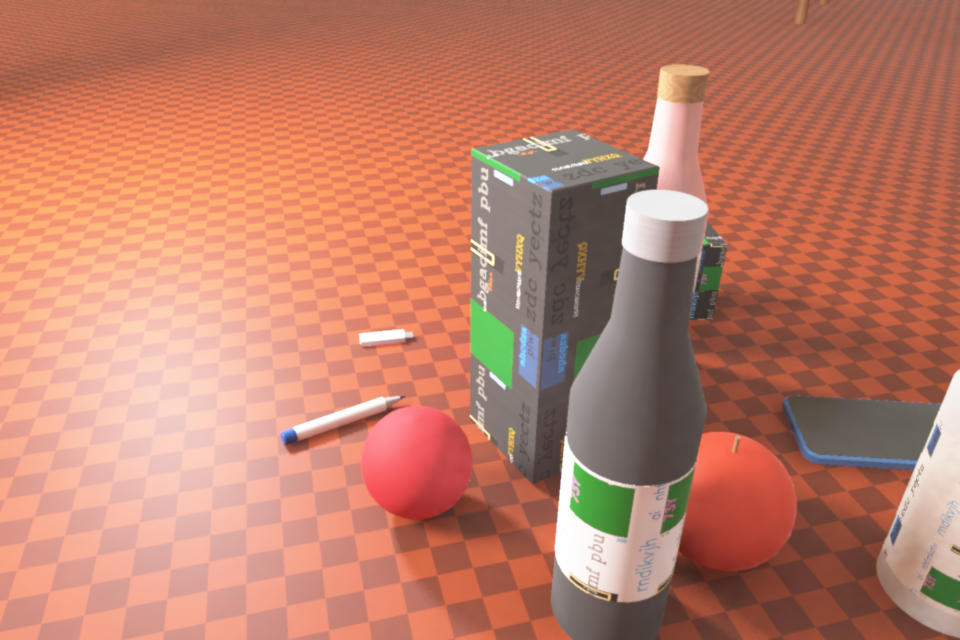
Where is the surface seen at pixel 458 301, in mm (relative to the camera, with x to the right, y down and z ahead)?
(-20, -17, 683)

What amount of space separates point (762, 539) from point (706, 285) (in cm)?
29.5

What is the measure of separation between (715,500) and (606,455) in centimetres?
10.6

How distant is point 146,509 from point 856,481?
451 millimetres

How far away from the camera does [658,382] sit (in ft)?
0.99

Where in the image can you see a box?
[542, 282]

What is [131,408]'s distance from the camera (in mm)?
545

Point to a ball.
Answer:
[416,462]

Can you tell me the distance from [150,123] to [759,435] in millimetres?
994

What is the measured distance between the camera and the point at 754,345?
2.054 ft

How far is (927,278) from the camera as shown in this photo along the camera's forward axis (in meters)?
0.73

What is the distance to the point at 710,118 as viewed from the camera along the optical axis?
3.899 feet

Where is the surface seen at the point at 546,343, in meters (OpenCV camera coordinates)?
(0.038, 0.013, 0.428)

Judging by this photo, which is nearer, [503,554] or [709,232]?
[503,554]

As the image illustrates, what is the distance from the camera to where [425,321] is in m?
0.65

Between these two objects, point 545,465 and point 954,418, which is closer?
point 954,418

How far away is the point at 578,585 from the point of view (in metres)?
0.36

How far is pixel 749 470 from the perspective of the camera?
39.6 cm

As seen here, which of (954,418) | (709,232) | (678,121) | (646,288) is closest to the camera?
(646,288)
